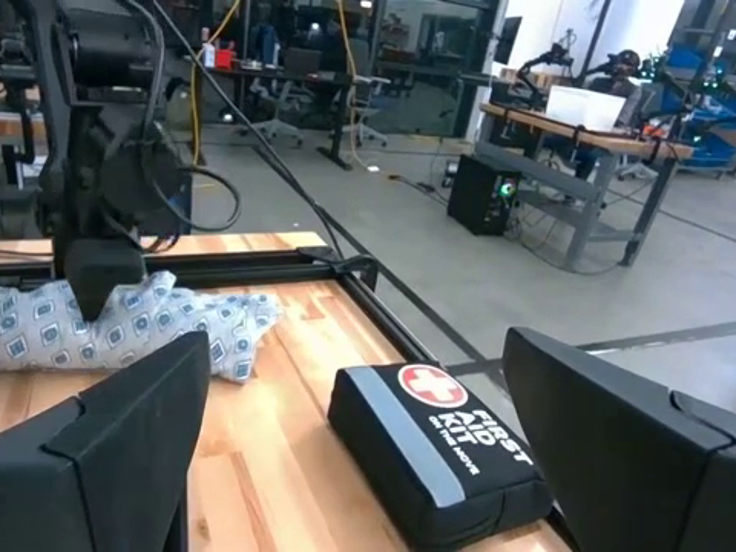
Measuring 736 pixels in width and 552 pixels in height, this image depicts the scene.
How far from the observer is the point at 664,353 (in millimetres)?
2674

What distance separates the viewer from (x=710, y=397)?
2.383m

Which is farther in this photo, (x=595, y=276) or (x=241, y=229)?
(x=595, y=276)

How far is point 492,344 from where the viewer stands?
243.9 cm

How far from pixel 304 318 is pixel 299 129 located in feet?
16.913

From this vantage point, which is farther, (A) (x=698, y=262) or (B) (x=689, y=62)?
(B) (x=689, y=62)

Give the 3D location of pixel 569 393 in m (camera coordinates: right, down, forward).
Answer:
(0.034, 0.020, 0.087)

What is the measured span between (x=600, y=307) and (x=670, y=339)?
14.91 inches

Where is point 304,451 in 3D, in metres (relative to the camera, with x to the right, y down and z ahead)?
(-0.060, 0.162, 0.459)

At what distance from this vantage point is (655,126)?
10.395 ft

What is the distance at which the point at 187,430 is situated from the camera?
0.090 m

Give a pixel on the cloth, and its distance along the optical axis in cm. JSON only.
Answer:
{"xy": [17, 331], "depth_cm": 43.7}

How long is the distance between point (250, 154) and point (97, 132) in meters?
4.537

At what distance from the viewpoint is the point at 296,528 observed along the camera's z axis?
0.387 m

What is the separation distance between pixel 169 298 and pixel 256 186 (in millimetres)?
3476

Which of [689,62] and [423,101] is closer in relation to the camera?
[689,62]

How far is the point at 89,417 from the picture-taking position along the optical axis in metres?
0.065

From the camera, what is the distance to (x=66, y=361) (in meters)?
0.462
